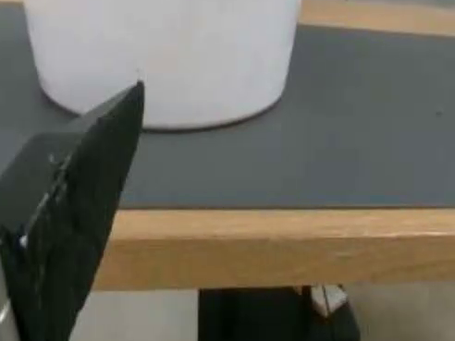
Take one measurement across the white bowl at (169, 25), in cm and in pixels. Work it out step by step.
Real size ~ 18.4 cm
Opposite edges: (23, 5), (293, 42)
Apparent size = sqrt((293 - 23)**2 + (42 - 5)**2) = 273 px
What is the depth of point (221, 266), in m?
0.231
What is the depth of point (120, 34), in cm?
26.3
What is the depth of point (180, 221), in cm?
22.9
